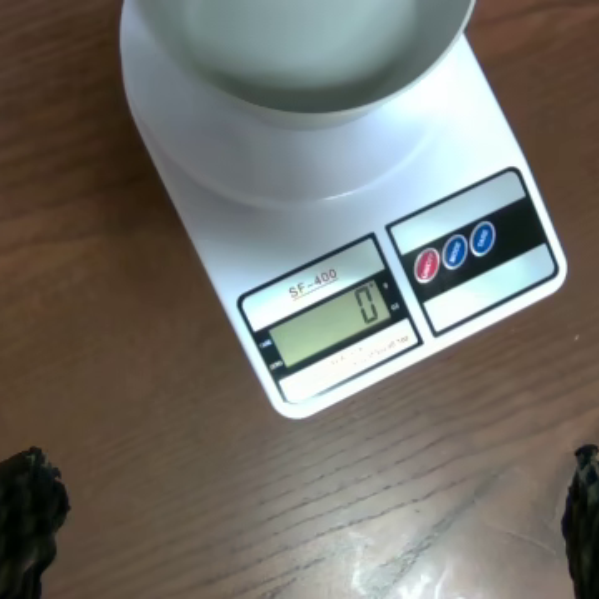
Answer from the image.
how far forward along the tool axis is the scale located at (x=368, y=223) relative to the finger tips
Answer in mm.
about 159 millimetres
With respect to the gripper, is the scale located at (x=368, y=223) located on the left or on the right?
right
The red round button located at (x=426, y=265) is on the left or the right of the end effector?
right
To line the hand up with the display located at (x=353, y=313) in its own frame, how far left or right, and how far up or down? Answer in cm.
right: 1.6 centimetres; down: 3.9 centimetres
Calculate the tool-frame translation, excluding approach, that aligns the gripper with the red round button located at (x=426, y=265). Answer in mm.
right: 49 millimetres; down: 21 millimetres
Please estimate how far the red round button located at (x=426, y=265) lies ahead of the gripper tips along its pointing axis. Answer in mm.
about 155 millimetres
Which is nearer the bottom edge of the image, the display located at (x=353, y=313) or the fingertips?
the fingertips
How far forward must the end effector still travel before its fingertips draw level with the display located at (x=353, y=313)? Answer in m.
about 0.143 metres
